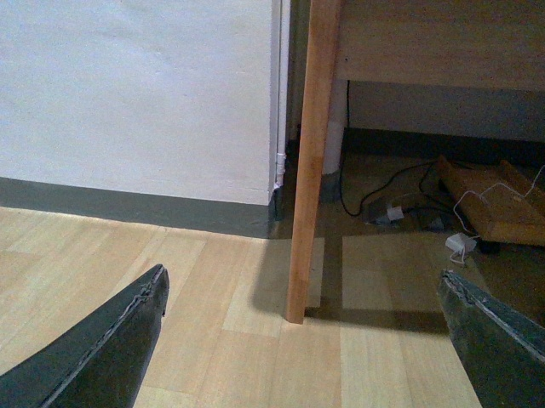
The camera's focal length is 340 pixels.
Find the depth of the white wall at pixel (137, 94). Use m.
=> About 0.773 meters.
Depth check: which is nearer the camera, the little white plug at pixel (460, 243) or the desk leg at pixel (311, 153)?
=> The desk leg.
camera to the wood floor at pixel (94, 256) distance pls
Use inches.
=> About 35.7 inches.
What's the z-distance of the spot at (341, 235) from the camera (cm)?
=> About 99.6 centimeters.
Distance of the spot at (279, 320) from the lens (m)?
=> About 0.731 meters.
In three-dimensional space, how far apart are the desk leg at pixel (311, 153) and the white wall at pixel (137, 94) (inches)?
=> About 19.2 inches.
